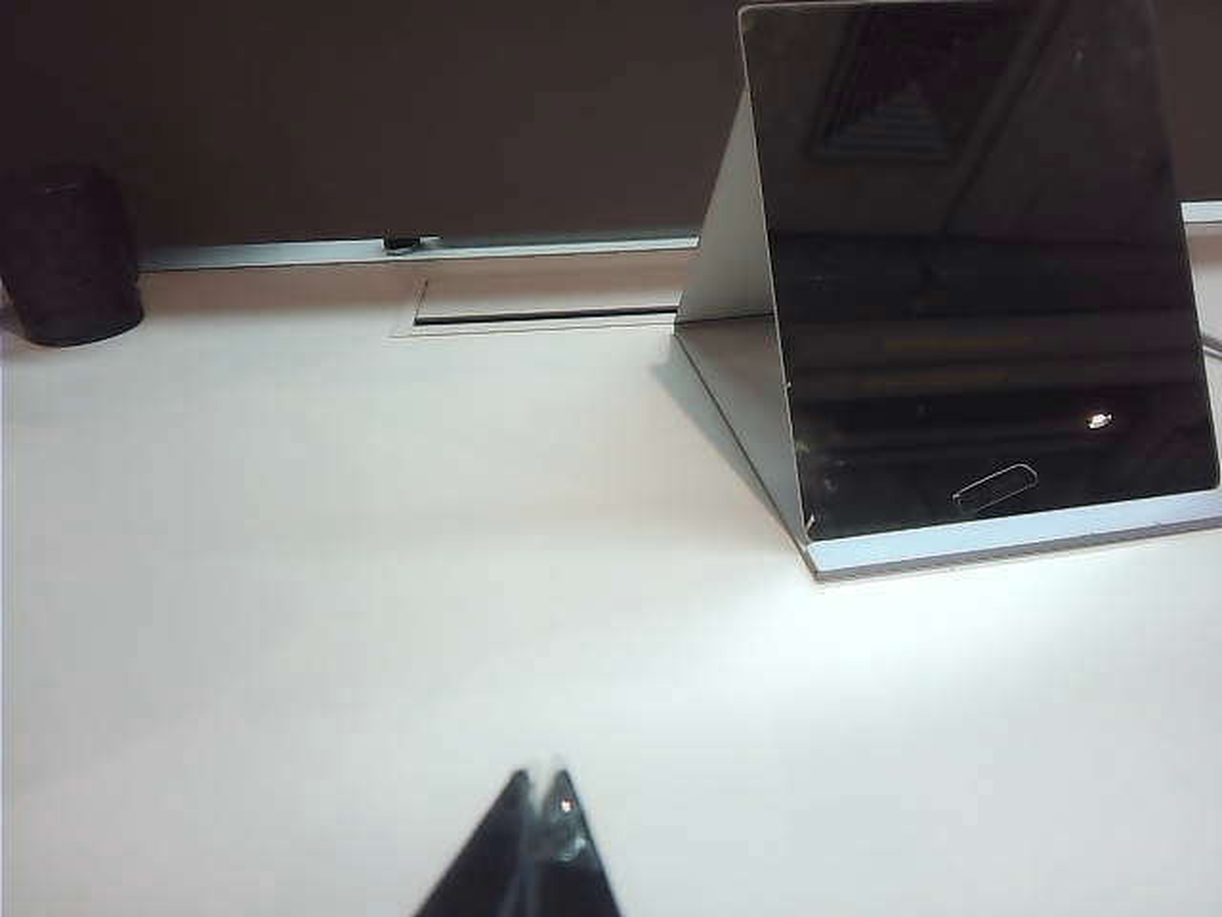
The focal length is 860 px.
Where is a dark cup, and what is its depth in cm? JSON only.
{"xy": [71, 256], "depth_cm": 53.0}
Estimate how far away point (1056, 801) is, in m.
0.254
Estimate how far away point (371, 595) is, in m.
0.335
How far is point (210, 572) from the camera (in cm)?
34.8
